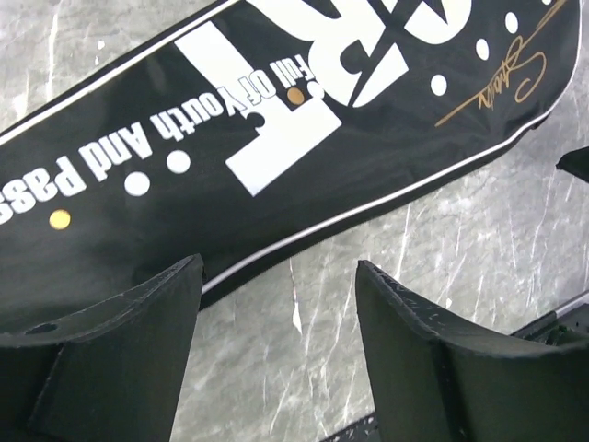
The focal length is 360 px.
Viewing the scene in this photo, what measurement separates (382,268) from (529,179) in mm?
241

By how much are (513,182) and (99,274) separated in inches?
16.61

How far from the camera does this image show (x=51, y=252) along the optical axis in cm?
18.3

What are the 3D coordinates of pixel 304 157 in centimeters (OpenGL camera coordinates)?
(0.7, 4.3, -23.9)

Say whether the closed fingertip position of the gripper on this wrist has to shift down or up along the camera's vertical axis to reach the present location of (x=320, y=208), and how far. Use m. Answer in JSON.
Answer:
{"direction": "up", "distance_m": 0.028}

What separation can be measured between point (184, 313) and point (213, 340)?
0.14m

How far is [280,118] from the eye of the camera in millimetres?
230

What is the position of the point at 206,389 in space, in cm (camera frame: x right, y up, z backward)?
(-6.2, -11.8, -25.6)

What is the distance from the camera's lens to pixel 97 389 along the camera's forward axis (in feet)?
0.23

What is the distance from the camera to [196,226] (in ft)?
0.68

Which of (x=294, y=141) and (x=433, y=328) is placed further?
(x=294, y=141)

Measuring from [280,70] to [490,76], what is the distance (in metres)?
0.21

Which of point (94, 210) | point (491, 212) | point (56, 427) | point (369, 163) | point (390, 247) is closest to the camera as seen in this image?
point (56, 427)

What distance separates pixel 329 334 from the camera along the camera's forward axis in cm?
30.3

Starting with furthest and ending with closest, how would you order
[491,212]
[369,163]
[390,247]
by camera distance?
[491,212] → [390,247] → [369,163]

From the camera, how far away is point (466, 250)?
1.238 feet

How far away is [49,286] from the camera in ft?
0.60

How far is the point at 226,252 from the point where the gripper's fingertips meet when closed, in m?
0.07

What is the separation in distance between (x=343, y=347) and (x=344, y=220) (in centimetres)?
12.2

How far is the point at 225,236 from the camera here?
0.21 metres

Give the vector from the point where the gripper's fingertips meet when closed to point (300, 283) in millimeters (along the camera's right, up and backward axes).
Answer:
(12, -30, -136)

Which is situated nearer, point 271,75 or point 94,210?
point 94,210

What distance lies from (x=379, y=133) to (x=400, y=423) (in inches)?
8.57

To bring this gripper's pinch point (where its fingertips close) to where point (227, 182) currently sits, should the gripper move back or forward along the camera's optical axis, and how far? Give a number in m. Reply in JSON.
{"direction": "forward", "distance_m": 0.064}

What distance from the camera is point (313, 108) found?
24.3 cm

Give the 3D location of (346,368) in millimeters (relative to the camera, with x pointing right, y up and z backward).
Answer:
(47, -127, -314)

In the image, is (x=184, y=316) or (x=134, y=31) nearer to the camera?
(x=184, y=316)
